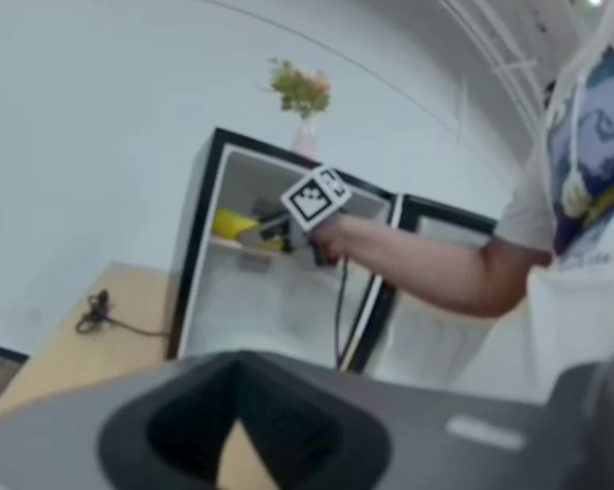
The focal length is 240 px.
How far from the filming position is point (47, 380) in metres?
0.235

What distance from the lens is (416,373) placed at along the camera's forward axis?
520mm

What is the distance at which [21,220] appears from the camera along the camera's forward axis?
0.587m

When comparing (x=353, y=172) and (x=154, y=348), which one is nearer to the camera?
(x=154, y=348)

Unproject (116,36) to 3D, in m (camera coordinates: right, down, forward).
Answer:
(-0.801, -0.990, 0.647)

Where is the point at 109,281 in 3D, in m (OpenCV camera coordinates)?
(-0.692, 0.144, 0.672)

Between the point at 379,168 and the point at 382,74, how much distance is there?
65.8 centimetres

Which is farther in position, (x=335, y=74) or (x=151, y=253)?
(x=335, y=74)

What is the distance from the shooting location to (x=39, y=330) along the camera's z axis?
0.685 meters

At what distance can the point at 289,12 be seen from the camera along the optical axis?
106.3 centimetres

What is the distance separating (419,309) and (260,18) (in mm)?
1490

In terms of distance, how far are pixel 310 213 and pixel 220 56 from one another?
1.100m

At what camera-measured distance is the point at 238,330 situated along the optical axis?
0.626 m

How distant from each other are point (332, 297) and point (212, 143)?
0.483m

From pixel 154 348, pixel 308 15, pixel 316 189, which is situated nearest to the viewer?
pixel 316 189

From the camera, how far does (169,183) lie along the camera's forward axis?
91.5cm

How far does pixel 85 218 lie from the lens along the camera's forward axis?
75.0cm

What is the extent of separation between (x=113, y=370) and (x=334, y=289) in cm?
55.2

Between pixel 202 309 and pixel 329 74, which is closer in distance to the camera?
pixel 202 309

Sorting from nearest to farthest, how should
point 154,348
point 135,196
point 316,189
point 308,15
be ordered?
point 316,189, point 154,348, point 135,196, point 308,15

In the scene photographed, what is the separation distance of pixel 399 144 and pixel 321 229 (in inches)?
58.99

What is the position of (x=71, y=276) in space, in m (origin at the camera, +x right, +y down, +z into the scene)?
(-1.035, 0.164, 0.748)

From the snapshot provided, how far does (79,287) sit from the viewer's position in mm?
774
